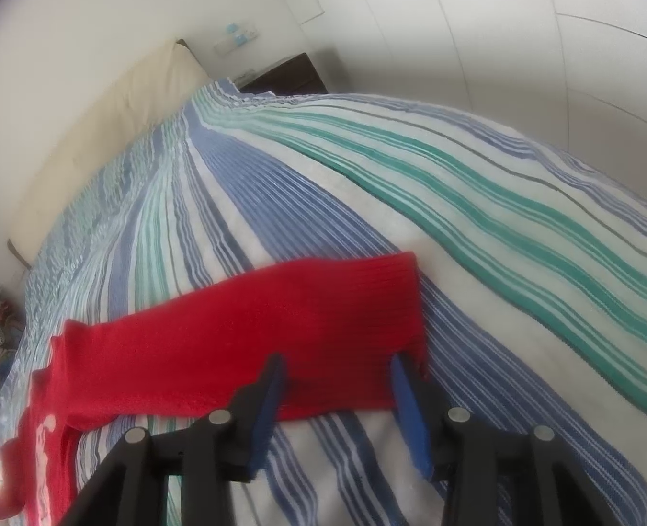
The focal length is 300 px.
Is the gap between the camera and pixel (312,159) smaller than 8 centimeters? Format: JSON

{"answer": false}

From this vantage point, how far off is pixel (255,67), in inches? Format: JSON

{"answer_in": 57.1}

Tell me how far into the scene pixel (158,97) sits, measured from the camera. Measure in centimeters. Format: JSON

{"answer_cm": 117.8}

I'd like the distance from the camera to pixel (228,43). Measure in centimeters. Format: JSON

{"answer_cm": 132.2}

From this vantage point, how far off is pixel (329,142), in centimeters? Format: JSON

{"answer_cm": 21.4}

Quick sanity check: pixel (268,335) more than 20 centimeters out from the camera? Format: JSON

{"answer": false}

